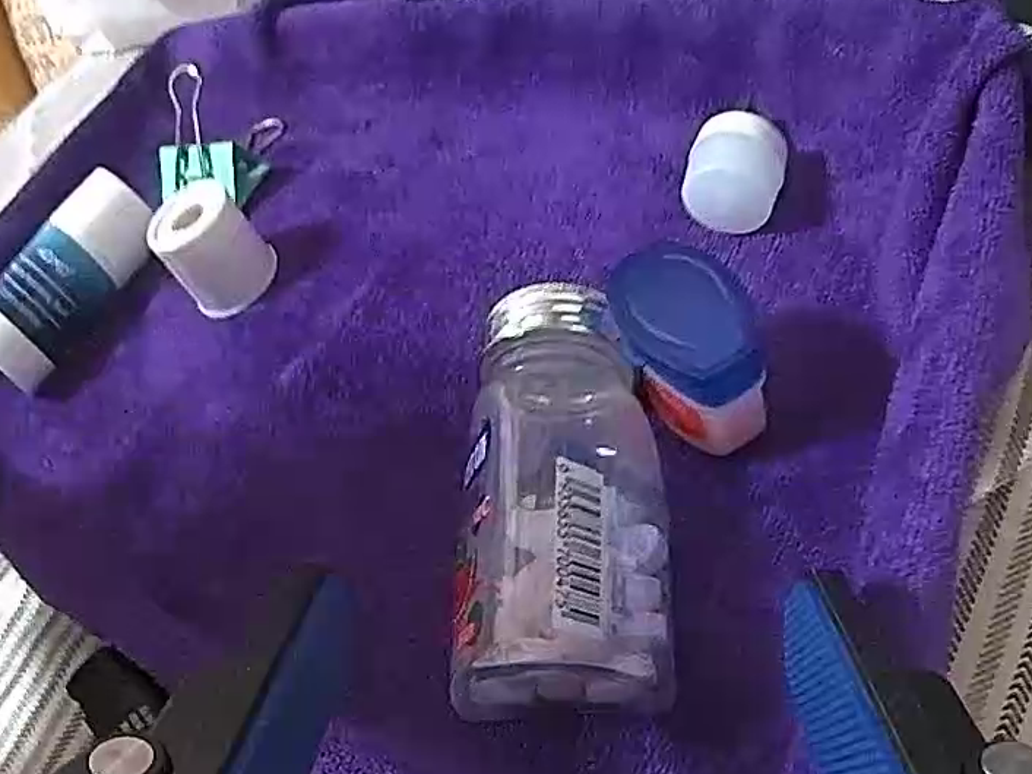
If a gradient fades the image to black at its bottom edge, which of the white cap at [733, 180] or the small blue-lidded jar at [683, 313] would be dimmed more?

the small blue-lidded jar

Using the usual image convention with the origin at the top-left corner, which has a greater row index: the small blue-lidded jar at [683, 313] or the white cap at [733, 180]?

the small blue-lidded jar

Would the test x < width / 2 evaluate to true for the white cap at [733, 180]?

no

